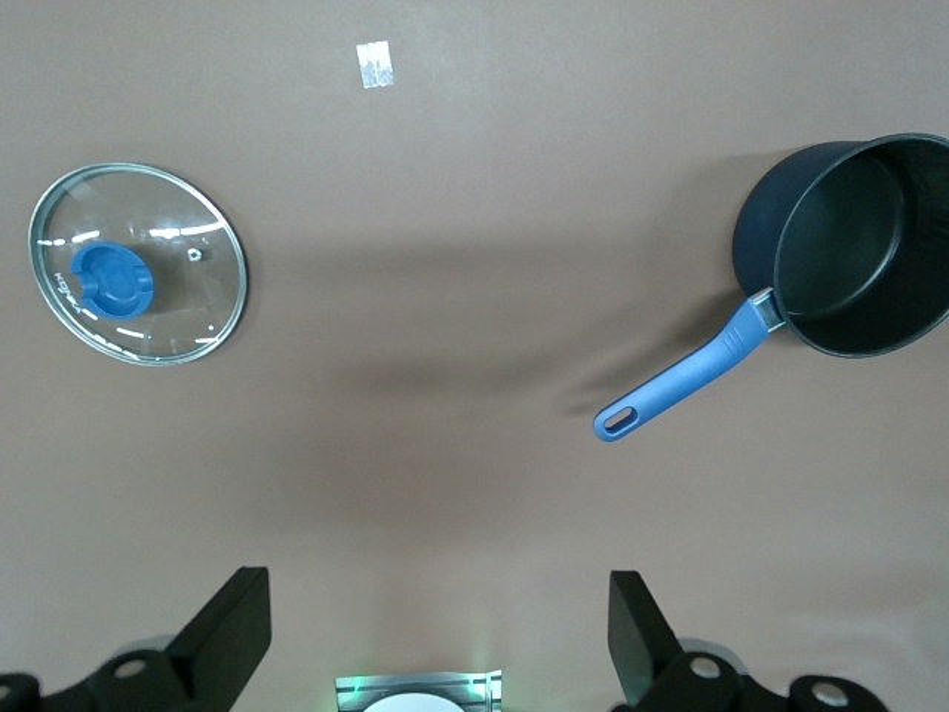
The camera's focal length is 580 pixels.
* **estimated depth of the lid at pixel (140,267):** 433 mm
* **Camera frame vertical offset sign from the gripper axis for the lid at pixel (140,267):** up
* **the lid at pixel (140,267) left/right from fingers:** left: 248 mm
